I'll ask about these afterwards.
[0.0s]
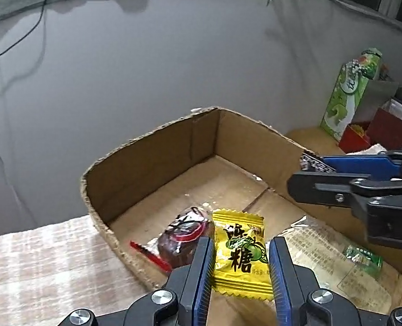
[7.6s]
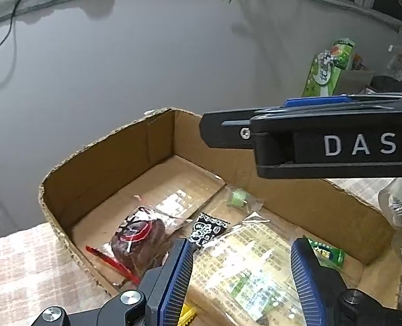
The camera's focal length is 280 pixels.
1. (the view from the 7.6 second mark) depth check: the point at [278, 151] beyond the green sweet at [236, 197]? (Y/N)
N
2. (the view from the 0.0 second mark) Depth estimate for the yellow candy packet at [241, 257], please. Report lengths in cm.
roughly 11.6 centimetres
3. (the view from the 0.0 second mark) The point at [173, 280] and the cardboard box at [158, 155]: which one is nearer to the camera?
the point at [173, 280]
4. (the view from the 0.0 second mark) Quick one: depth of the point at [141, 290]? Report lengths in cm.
roughly 18.9 centimetres
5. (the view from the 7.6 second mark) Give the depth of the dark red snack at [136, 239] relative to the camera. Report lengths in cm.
roughly 18.5 centimetres
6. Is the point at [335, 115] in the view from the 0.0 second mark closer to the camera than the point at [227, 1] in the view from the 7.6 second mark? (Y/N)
N
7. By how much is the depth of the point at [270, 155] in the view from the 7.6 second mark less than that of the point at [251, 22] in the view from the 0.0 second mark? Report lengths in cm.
48.8 centimetres
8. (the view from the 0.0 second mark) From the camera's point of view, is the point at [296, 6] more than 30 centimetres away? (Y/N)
Y
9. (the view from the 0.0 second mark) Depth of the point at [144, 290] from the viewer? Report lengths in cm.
roughly 18.9 centimetres
